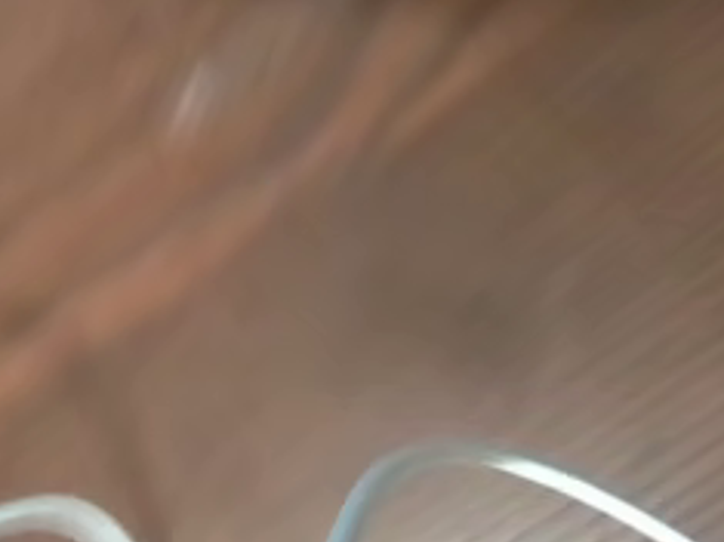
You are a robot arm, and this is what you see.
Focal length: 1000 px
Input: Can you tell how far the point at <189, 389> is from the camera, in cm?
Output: 27.7 cm.
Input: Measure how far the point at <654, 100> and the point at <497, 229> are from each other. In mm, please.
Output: 48 mm.
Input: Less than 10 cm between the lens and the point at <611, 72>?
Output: No.
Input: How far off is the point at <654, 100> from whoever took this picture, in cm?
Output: 25.1 cm.
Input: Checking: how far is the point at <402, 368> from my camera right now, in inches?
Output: 10.4 in.
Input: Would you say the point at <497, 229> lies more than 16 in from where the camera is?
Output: No.
